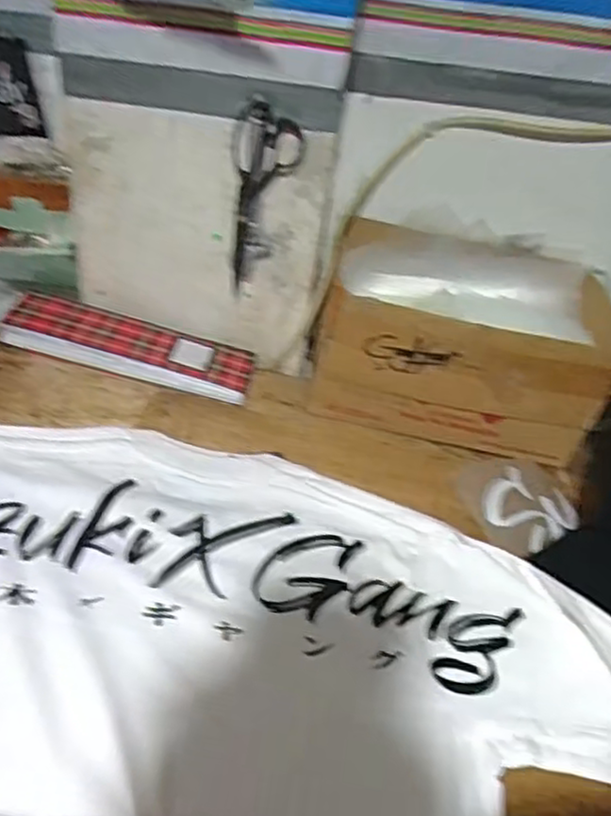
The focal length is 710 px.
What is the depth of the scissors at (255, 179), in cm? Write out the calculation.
Edge pixels: (248, 99), (247, 279)
Physical size across the line of sight ≈ 21.3 cm
Size in pixels = sqrt((248 - 247)^2 + (279 - 99)^2) = 180 px
Depth = focal length * physical size / size in pixels = 710 * 21.3 / 180 = 84.0 cm
